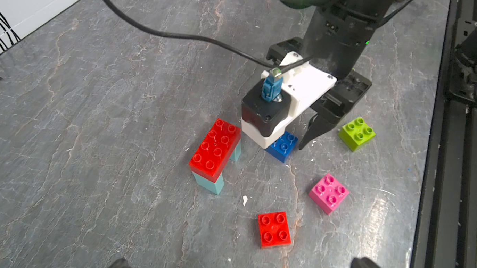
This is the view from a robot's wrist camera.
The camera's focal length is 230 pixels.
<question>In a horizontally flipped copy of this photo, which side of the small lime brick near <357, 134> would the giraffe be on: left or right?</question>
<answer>right</answer>
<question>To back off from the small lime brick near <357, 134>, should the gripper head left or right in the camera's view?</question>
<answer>left</answer>
